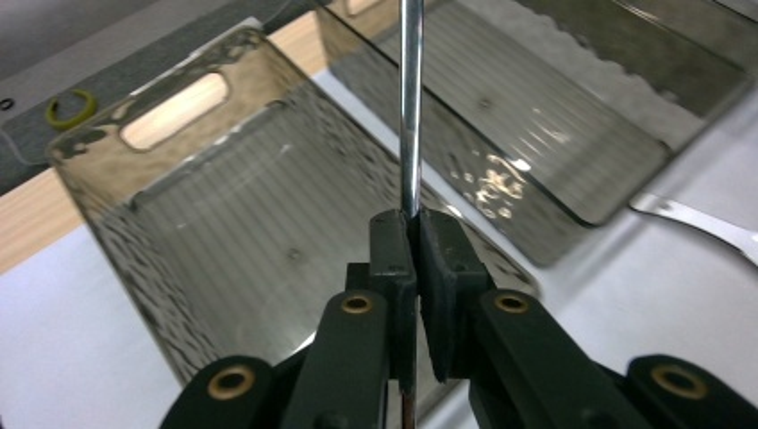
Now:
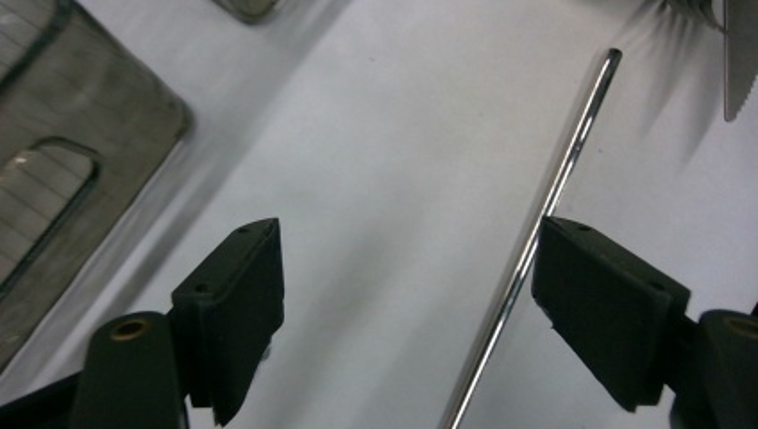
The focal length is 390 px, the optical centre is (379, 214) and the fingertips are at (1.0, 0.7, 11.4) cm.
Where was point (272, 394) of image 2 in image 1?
out of view
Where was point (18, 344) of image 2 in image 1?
out of view
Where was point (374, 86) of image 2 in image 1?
[623, 329]
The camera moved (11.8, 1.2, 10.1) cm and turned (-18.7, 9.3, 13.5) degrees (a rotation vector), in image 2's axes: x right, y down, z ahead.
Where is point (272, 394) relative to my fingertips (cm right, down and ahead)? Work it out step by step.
Same point in image 1: out of view, so can't triangulate
Depth by eye ~ 15.5 cm
Right of the camera = (x - centre x) * depth / focal length = (272 - 379) * 15.5 / 390 = -4.3 cm
Down from the camera = (y - centre y) * depth / focal length = (394 - 214) * 15.5 / 390 = 7.2 cm
Offset = (right, down, depth) - fingertips = (-4.3, 7.2, 15.5) - (1.0, 0.7, 11.4) = (-5.3, 6.5, 4.1) cm
Would closing now pinch that exact spot? no
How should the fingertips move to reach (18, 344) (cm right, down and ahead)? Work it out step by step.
Same point in image 1: out of view, so can't triangulate
Depth by eye ~ 14.8 cm
Right of the camera = (x - centre x) * depth / focal length = (18 - 379) * 14.8 / 390 = -13.7 cm
Down from the camera = (y - centre y) * depth / focal length = (344 - 214) * 14.8 / 390 = 4.9 cm
Offset = (right, down, depth) - fingertips = (-13.7, 4.9, 14.8) - (1.0, 0.7, 11.4) = (-14.7, 4.2, 3.4) cm
Would closing now pinch that exact spot? no
